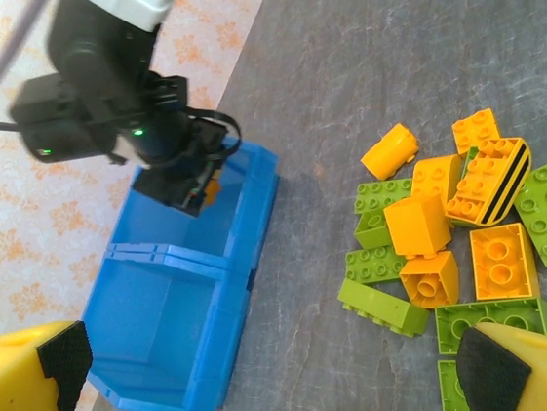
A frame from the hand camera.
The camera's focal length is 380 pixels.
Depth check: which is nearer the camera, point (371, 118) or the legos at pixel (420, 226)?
legos at pixel (420, 226)

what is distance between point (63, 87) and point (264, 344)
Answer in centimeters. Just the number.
30.8

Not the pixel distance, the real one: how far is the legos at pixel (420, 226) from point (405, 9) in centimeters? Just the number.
29.5

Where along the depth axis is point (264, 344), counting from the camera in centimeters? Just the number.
41.1

